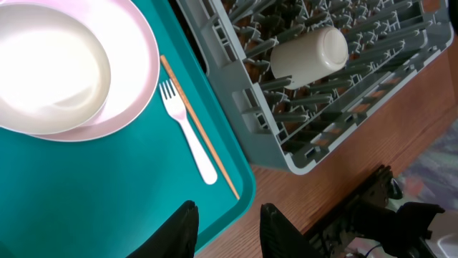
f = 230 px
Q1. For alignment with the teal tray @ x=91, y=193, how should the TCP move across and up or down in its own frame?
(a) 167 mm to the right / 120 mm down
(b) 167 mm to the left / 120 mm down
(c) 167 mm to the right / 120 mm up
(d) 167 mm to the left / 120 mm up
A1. b

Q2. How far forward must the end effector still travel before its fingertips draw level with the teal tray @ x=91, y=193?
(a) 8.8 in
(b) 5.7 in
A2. b

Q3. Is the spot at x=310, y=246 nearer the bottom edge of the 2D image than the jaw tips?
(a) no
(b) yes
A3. b

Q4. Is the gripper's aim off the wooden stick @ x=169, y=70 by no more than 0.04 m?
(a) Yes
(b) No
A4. b

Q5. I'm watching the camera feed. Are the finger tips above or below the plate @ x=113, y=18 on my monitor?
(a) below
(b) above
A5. a

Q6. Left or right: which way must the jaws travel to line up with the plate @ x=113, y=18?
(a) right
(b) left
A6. b

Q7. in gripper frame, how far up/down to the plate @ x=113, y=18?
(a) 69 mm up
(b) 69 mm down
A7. a

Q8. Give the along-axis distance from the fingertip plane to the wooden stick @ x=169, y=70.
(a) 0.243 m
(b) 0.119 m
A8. a

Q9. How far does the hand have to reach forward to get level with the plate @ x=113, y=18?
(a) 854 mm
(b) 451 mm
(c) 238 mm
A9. c

